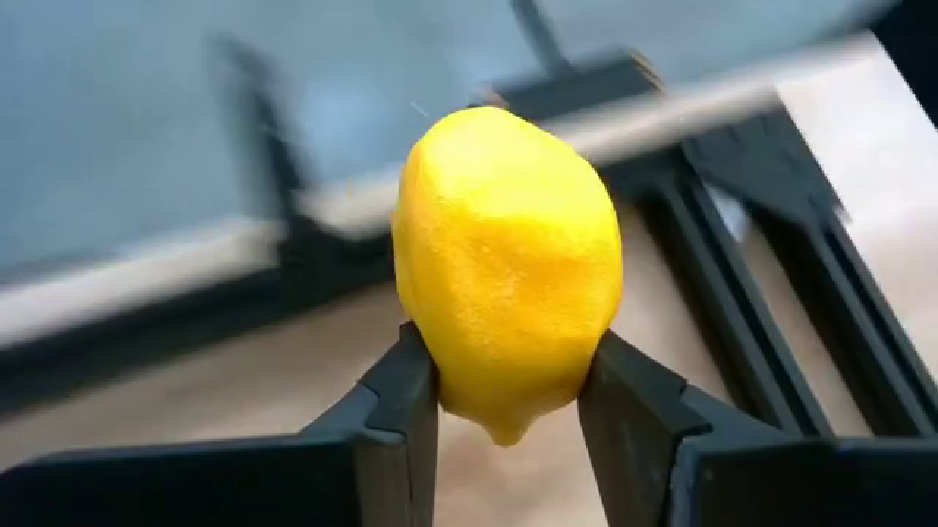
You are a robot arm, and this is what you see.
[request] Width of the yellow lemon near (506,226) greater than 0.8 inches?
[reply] yes
